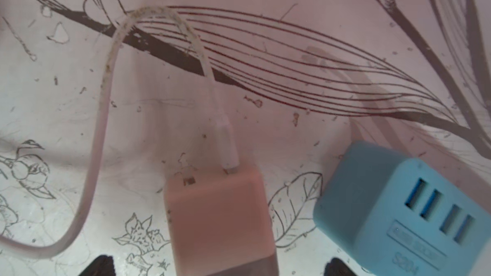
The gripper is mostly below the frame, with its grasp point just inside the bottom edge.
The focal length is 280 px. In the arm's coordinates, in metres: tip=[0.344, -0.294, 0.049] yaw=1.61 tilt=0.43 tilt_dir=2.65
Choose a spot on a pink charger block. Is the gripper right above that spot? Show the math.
Pink charger block: at (215, 204)
Going straight down, the gripper lands at: (213, 252)
Offset right in the image ≈ 0.001 m
Offset up in the image ≈ 0.017 m
Image right, in the arm's axes = (cos(yaw), sin(yaw)) = (cos(1.61), sin(1.61)) = (-0.039, 0.999)
Image up, in the arm's axes = (-sin(yaw), cos(yaw)) = (-0.999, -0.039)
Move = offset right × image right + offset up × image up = 0.001 × (-0.039, 0.999) + 0.017 × (-0.999, -0.039) = (-0.017, 0.000) m
New position = tip + move = (0.344, -0.294) + (-0.017, 0.000) = (0.327, -0.294) m
Distance to move = √((-0.017)² + 0.000²) = 0.017 m
Lined up (within 0.02 m)? 0.017 < 0.02, so yes
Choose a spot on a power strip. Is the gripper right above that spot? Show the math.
Power strip: at (419, 234)
Going straight down, the gripper lands at: (213, 252)
Offset right in the image ≈ 0.089 m
Offset up in the image ≈ 0.000 m
Image right, in the arm's axes = (cos(yaw), sin(yaw)) = (cos(1.61), sin(1.61)) = (-0.039, 0.999)
Image up, in the arm's axes = (-sin(yaw), cos(yaw)) = (-0.999, -0.039)
Move = offset right × image right + offset up × image up = 0.089 × (-0.039, 0.999) + 0.000 × (-0.999, -0.039) = (-0.003, 0.089) m
New position = tip + move = (0.344, -0.294) + (-0.003, 0.089) = (0.341, -0.205) m
Distance to move = √((-0.003)² + 0.089²) = 0.089 m
Lined up (within 0.02 m)? 0.089 ≥ 0.02, so no
